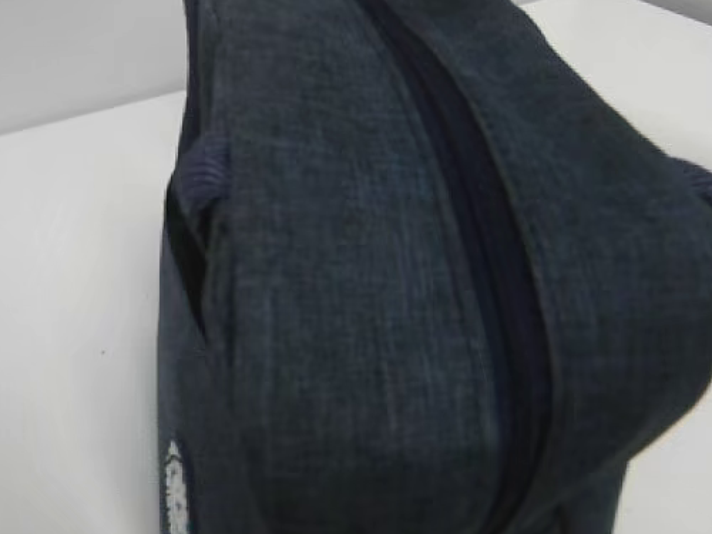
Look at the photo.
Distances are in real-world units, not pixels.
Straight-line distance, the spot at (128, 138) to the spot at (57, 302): 7 inches.
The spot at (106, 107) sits 22 inches from the camera.
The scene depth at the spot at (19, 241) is 17 inches.
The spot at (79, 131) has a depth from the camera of 21 inches.
